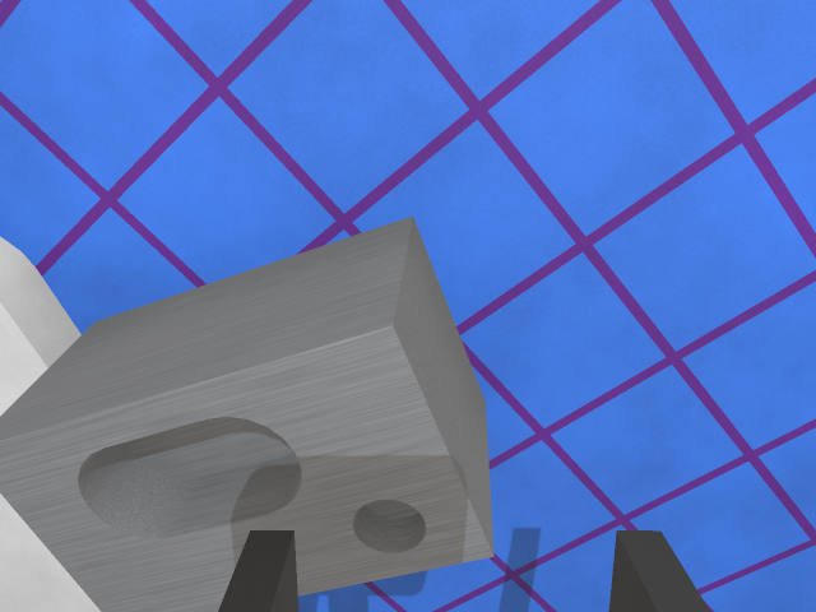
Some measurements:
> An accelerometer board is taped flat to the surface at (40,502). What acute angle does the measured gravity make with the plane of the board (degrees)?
90
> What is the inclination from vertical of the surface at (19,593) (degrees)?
90
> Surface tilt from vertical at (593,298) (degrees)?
90
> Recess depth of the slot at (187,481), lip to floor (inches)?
1.0
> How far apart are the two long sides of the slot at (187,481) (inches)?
1.4
